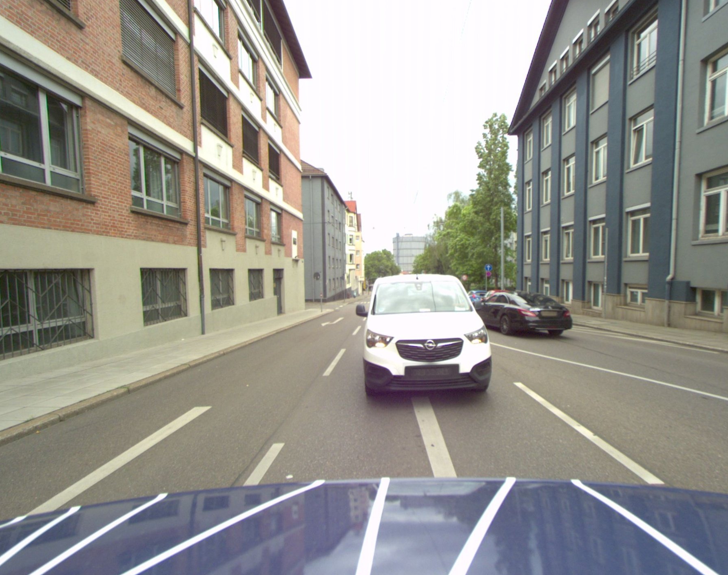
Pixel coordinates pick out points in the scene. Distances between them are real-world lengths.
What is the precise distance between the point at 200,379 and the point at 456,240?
42801mm

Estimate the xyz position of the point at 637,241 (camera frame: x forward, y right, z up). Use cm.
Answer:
(1588, 1225, 205)

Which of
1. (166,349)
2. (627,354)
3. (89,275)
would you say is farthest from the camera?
(166,349)

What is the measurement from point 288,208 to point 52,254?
59.5ft

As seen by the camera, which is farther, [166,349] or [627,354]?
[166,349]

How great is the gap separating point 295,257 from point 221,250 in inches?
459

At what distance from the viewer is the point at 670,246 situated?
42.3ft

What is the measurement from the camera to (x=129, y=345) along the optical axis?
9.60 meters

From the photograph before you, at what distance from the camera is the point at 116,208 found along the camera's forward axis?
30.9ft

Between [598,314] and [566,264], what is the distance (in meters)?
4.61

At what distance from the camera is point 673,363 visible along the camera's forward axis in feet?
25.7

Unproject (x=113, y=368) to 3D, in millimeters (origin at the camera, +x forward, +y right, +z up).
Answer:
(8447, -5427, -1763)

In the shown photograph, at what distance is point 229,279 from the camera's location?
1614cm

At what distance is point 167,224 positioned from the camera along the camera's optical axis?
11392mm

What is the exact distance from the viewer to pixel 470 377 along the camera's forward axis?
4.52m

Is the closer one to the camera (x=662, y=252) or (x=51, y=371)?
(x=51, y=371)

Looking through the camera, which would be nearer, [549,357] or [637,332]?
[549,357]

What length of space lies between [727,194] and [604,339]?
584 centimetres

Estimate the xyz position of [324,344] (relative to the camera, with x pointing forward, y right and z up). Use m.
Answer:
(11.84, -1.21, -1.81)

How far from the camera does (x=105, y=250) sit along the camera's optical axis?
353 inches

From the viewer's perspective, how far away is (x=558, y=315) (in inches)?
388

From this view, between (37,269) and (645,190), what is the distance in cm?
1915

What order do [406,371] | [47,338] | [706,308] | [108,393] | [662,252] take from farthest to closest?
[662,252] > [706,308] > [47,338] > [108,393] > [406,371]
